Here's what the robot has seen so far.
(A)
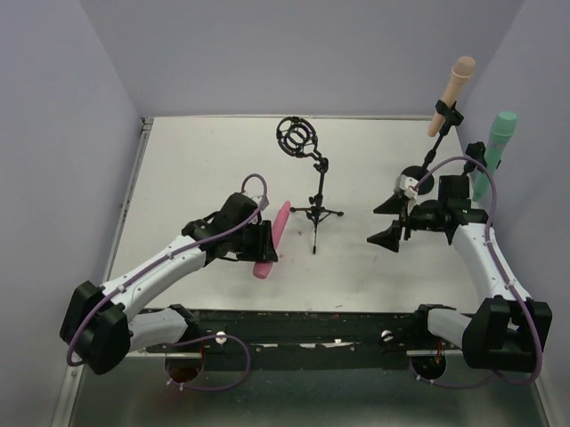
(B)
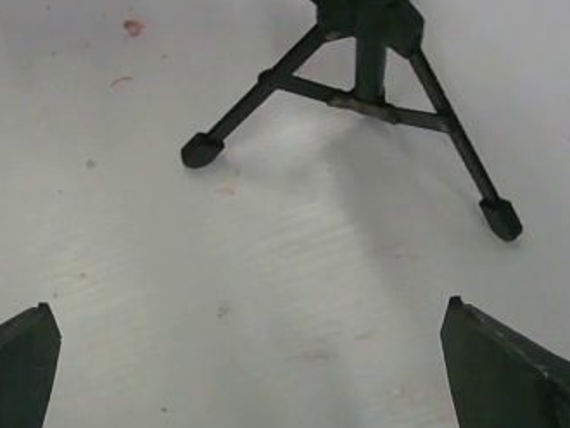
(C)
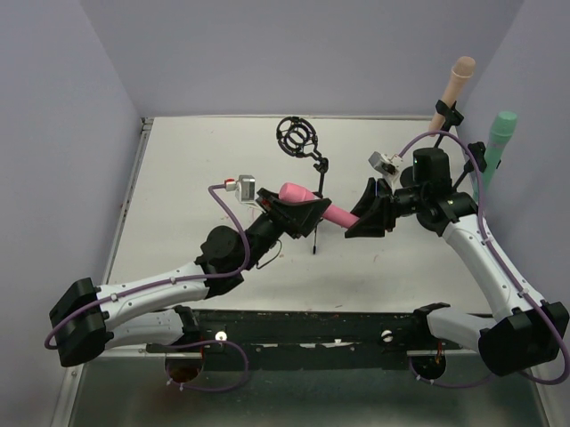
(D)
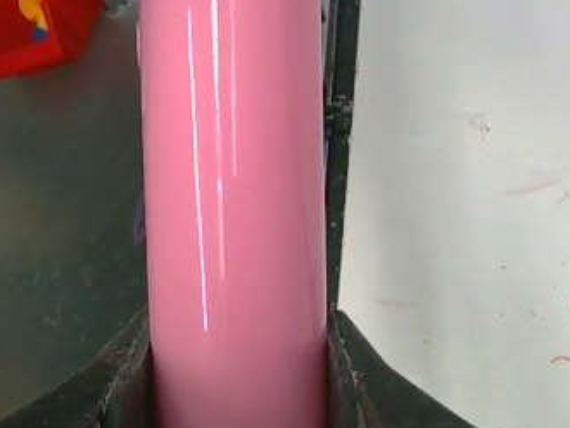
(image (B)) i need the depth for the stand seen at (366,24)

~0.266 m

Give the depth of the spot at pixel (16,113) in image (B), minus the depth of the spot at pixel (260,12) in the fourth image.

0.253 m

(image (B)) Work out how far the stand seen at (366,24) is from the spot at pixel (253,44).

~0.120 m

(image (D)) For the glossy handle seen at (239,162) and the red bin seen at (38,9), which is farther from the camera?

the red bin

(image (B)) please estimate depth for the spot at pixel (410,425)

~0.290 m

